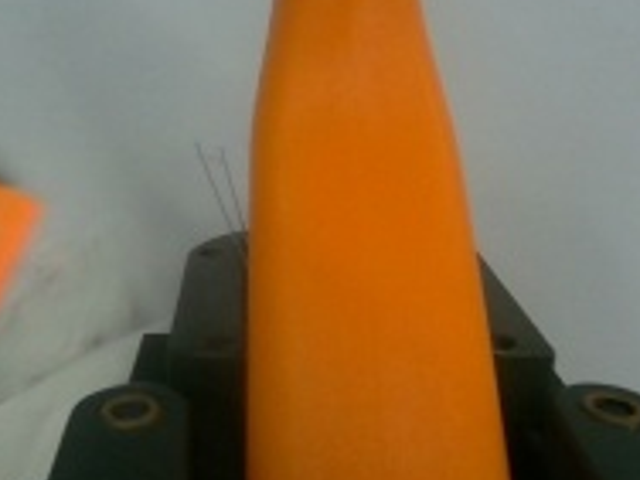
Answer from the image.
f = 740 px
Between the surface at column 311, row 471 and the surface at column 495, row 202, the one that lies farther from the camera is the surface at column 495, row 202.
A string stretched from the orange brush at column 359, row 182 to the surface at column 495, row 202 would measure 86 millimeters.
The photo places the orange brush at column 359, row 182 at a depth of 79 millimeters.
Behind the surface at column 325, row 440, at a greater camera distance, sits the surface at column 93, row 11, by 109 millimeters.
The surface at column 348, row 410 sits 69 millimeters from the camera.
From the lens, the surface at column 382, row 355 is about 71 millimeters away.
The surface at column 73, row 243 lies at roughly 148 millimeters from the camera.
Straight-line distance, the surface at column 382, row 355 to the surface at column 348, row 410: 6 millimeters.
